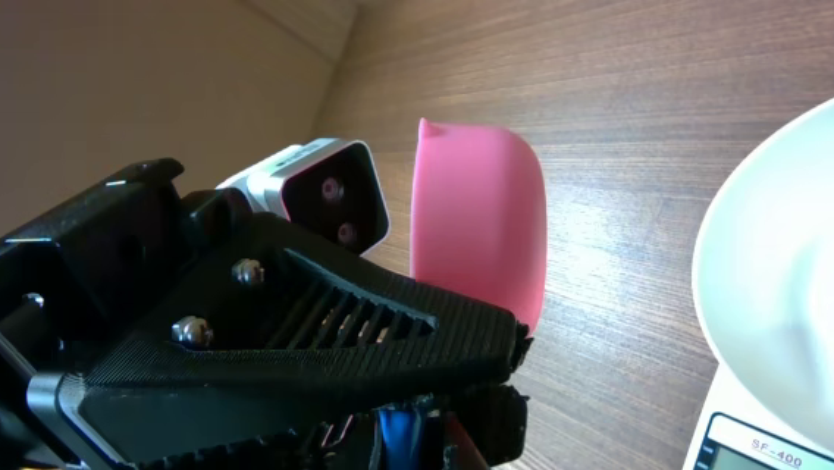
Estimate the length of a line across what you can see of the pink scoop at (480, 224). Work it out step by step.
Real size ≈ 3.1 cm
Edge pixels: (412, 219), (545, 229)
Size in pixels = √((545 − 412)² + (229 − 219)²) = 133 px
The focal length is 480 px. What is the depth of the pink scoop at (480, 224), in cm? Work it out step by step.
Depth = focal length × real size / size in pixels = 480 × 3.1 / 133 = 11.2 cm
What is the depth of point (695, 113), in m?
0.36
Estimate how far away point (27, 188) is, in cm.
63.0
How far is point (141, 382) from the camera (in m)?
0.08
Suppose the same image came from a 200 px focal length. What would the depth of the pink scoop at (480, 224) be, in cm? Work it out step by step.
Depth = focal length × real size / size in pixels = 200 × 3.1 / 133 = 4.7 cm
